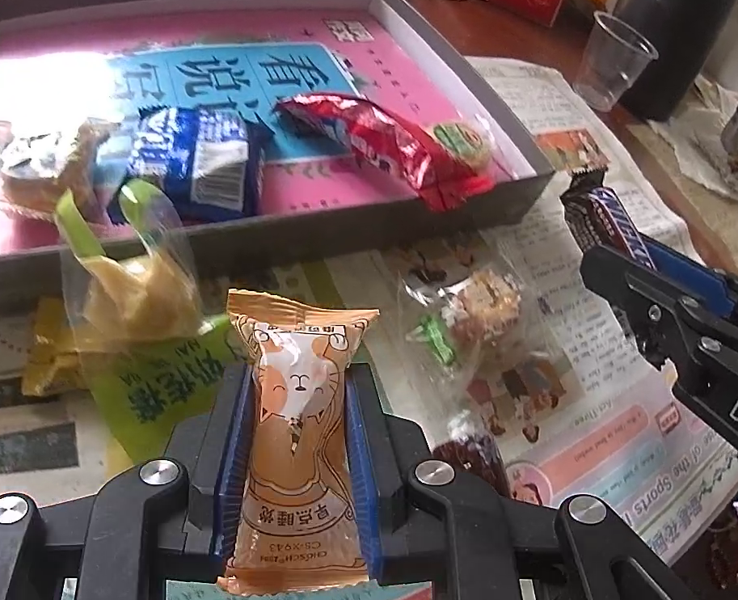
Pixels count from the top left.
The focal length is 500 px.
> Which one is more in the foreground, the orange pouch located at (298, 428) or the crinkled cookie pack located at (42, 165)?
The orange pouch
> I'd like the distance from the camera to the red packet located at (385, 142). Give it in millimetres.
214mm
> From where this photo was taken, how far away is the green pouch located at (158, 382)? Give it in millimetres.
155mm
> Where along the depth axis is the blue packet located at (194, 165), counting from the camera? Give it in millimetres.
182mm
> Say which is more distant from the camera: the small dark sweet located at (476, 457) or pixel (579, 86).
Pixel (579, 86)
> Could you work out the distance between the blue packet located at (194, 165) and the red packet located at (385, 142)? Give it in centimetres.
8.4cm
